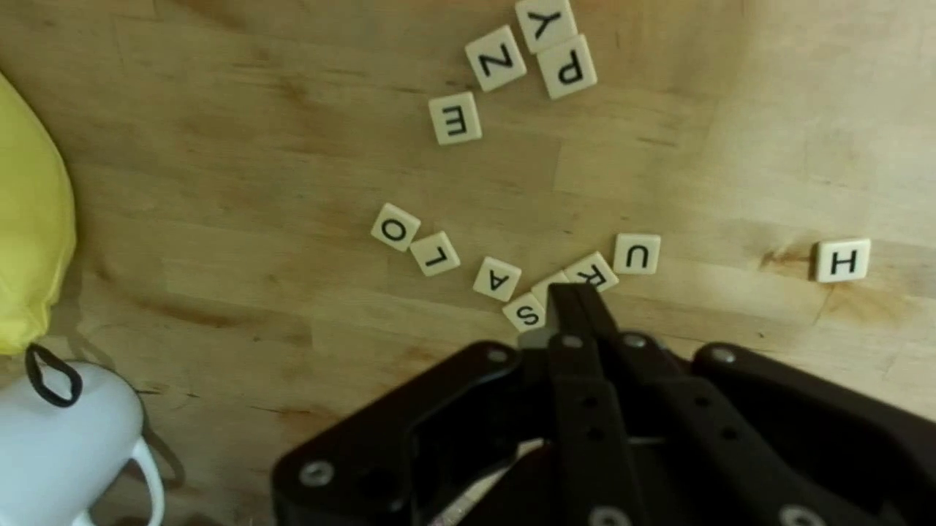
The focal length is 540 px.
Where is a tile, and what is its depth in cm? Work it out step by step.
Position in the image: (497, 280)
Edges: (478, 272), (515, 287)
Size in pixels = sqrt((515 - 478)**2 + (287 - 272)**2) = 40 px
Real size ~ 1.9 cm
Distance = focal length * real size / size in pixels = 540 * 1.9 / 40 = 25.6 cm
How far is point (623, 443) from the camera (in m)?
0.086
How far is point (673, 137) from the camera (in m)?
0.215
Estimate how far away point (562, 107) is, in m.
0.216
